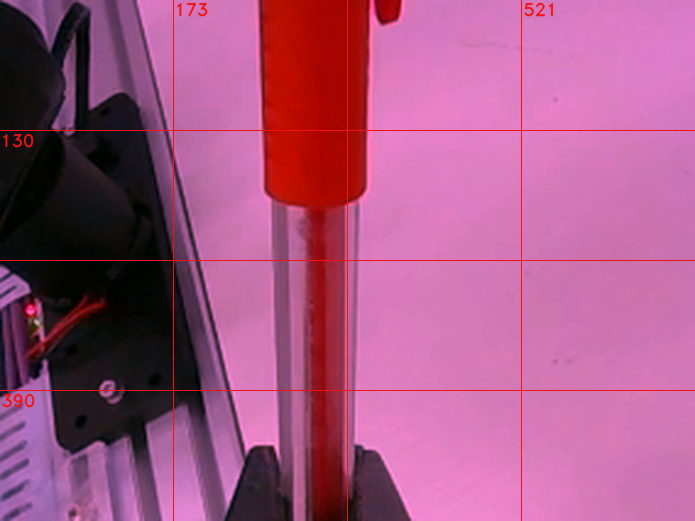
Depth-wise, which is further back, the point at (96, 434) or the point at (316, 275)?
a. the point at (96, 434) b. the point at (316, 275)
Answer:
a.
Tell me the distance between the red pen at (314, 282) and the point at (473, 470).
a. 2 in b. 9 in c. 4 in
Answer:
b.
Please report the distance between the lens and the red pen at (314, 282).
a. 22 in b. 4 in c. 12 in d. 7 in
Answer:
b.
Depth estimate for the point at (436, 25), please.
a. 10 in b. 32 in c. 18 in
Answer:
c.
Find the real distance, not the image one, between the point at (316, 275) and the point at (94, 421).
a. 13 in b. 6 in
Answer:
a.
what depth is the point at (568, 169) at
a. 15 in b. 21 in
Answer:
a.
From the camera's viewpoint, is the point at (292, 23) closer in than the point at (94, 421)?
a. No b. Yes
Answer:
b.
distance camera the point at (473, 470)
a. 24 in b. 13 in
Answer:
b.
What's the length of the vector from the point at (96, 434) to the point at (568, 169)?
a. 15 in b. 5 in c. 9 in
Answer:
c.
